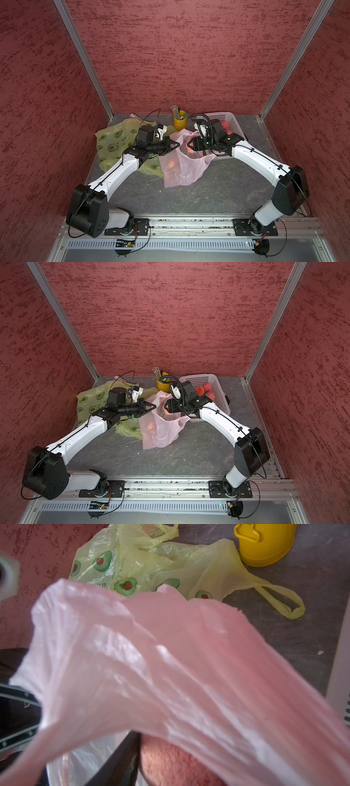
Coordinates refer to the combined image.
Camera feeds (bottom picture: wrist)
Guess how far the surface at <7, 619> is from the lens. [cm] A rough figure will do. 45 cm
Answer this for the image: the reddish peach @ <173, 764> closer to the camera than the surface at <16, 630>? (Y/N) Y
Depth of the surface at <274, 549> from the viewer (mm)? 239 mm
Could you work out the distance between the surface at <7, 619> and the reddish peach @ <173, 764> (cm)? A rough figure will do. 64 cm
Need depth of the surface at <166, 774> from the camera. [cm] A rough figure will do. 7 cm
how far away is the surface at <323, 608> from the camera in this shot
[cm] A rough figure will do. 22 cm
